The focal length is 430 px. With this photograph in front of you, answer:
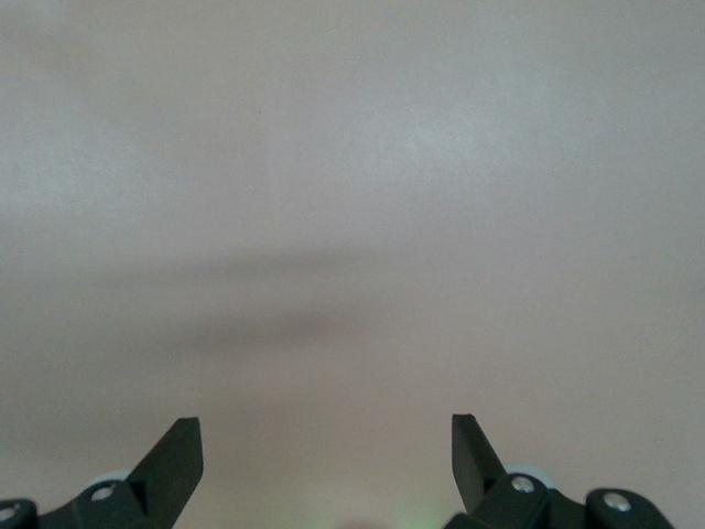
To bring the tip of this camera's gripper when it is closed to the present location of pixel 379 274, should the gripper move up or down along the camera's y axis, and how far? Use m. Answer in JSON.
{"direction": "up", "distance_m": 0.047}

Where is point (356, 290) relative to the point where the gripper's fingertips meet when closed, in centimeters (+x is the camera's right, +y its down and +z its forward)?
(1.2, -2.5, 46.0)

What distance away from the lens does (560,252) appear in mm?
603

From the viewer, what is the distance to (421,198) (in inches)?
23.46

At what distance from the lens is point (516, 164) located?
0.58 m

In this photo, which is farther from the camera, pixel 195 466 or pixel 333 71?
pixel 333 71

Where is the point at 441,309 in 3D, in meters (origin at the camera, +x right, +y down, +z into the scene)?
(0.125, 0.063, 0.624)

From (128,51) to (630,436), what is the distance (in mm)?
918

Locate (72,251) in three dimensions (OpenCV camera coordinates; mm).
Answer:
(-420, -21, 627)

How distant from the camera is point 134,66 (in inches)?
22.65

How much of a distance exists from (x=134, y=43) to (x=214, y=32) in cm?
11.0

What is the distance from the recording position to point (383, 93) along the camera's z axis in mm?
572

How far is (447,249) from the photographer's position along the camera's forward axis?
608 millimetres

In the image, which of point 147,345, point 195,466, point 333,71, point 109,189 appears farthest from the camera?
point 147,345

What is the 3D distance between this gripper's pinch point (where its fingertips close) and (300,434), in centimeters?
54.7

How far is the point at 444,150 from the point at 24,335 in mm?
691

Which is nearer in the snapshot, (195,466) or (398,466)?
(195,466)

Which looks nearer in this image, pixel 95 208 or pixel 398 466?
pixel 95 208

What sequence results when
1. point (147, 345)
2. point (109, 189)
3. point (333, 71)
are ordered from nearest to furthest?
1. point (333, 71)
2. point (109, 189)
3. point (147, 345)

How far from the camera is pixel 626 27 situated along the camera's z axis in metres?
0.55

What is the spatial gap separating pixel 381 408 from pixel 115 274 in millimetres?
449

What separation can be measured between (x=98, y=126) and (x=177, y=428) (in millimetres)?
598

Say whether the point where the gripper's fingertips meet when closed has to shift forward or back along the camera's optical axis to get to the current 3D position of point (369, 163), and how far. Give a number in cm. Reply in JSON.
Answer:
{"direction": "forward", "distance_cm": 42.6}

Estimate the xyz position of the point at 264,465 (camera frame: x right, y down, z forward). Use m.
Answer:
(-0.144, 0.318, 0.677)

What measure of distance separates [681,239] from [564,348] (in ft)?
0.72

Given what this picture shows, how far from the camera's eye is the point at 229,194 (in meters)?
0.60

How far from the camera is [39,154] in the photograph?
60.2cm
